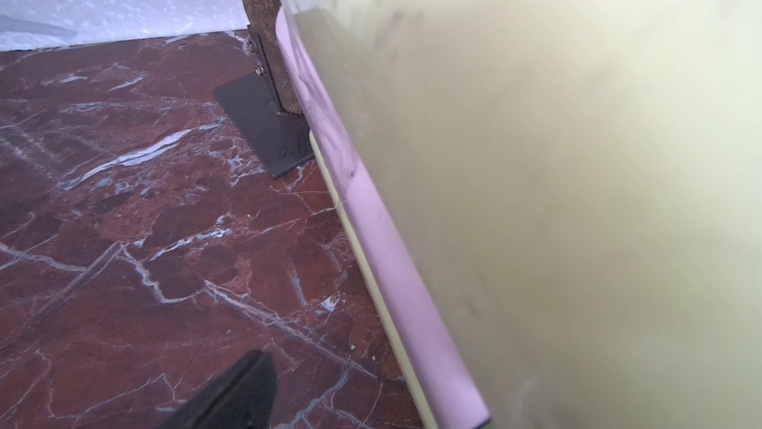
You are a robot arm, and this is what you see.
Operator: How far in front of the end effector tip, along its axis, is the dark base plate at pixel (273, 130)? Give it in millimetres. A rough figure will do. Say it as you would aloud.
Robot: two hundred thirty-nine millimetres
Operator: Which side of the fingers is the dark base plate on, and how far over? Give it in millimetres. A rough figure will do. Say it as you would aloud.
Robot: left: one hundred forty-nine millimetres
